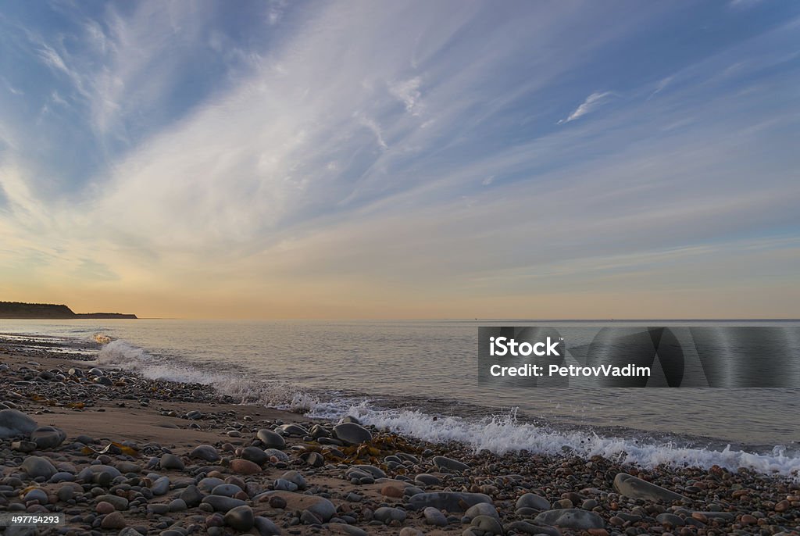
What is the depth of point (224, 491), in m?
5.336
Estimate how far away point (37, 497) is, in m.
4.500
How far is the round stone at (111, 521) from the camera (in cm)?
418.8
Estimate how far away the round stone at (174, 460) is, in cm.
627.7
